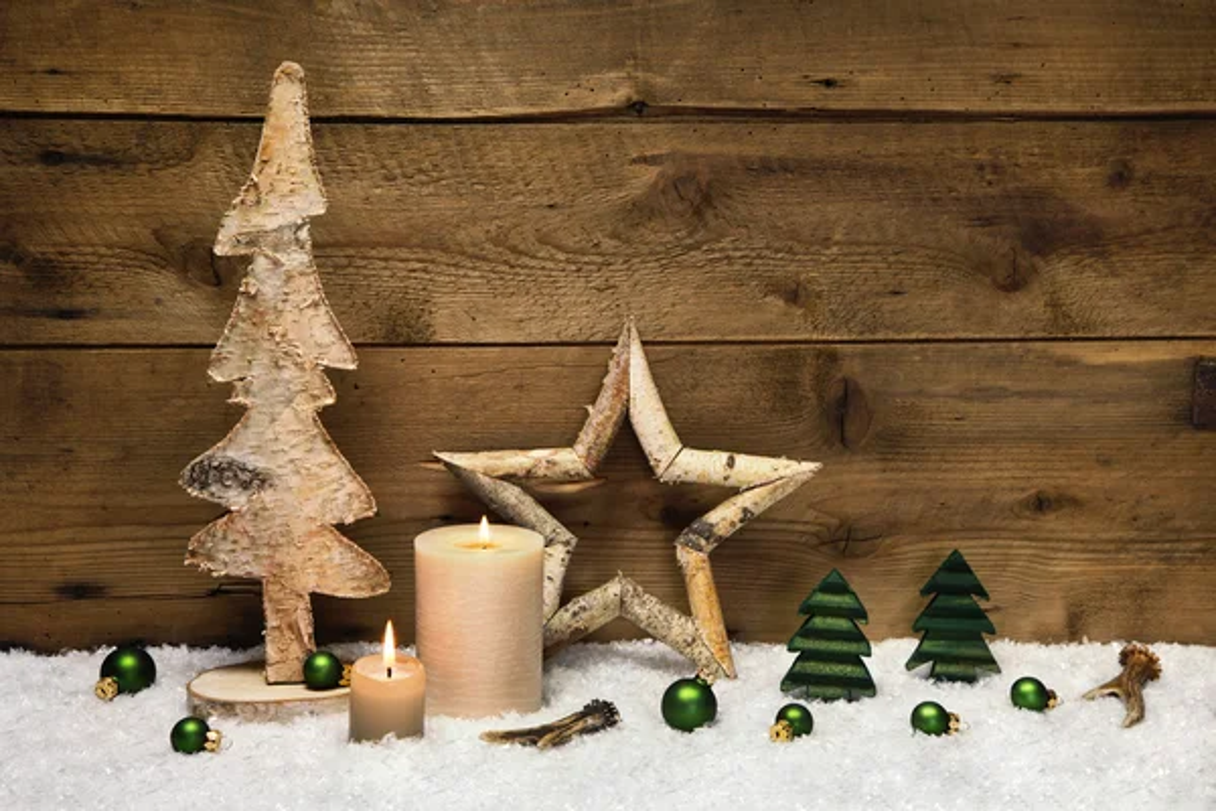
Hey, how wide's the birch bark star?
0.187 m.
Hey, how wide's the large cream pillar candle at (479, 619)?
0.067 m.
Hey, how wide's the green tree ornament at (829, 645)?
0.044 m.
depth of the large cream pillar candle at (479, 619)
1.096 m.
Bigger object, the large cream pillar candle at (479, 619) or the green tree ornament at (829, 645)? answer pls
The large cream pillar candle.
